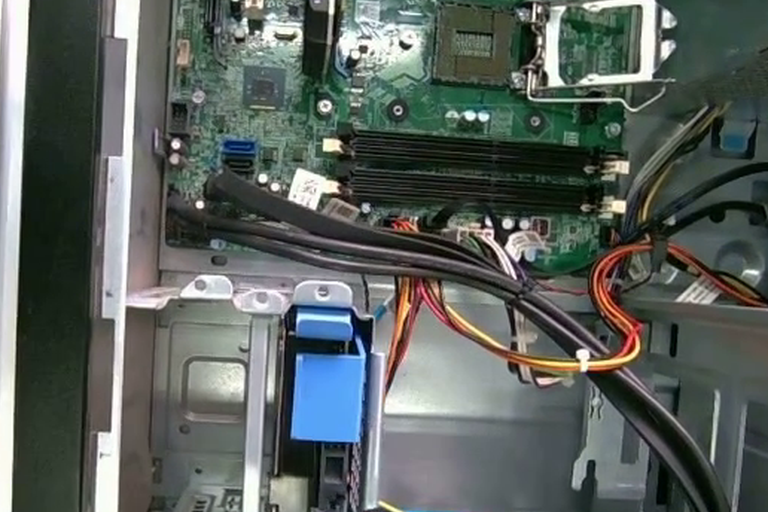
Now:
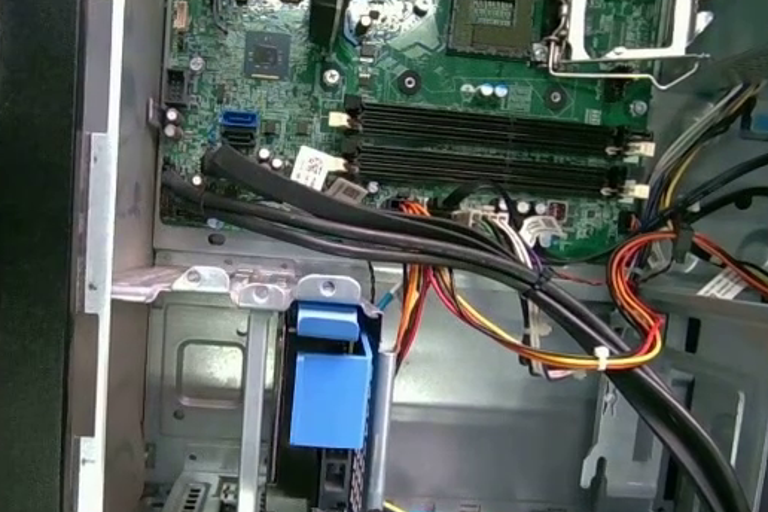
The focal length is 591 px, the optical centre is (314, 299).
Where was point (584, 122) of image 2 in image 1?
[562, 144]
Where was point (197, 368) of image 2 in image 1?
[201, 384]
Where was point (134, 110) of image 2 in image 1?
[141, 140]
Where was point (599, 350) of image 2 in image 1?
[580, 352]
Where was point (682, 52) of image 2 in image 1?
[649, 78]
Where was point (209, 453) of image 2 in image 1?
[214, 466]
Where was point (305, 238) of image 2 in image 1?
[303, 254]
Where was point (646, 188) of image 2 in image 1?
[623, 203]
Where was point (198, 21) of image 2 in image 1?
[199, 58]
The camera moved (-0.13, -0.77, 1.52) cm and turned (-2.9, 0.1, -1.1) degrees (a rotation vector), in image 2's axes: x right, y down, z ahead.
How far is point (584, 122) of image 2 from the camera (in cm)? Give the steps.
In image 1: (562, 144)
Lens distortion: small
Without the rotation = (562, 144) rotated by (2.9, -0.1, 1.1) degrees = (568, 117)
Parallax in x = 568 - 584 = -16 px
Pixels from centre = 568 - 314 = 254 px
Depth = (focal length * move right - pixels from centre * move ahead) / parallax = (591 * (-0.13) - 254 * 1.52) / (-16) = (-76.83 - 386.08) / (-16) = -462.91 / (-16) = 28.9 cm
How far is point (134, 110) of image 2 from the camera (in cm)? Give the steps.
In image 1: (141, 140)
Lens distortion: small
Without the rotation = (141, 140) rotated by (2.9, -0.1, 1.1) degrees = (141, 104)
Parallax in x = 141 - 134 = 7 px, too small to triangulate
Depth ~ 24.9 cm
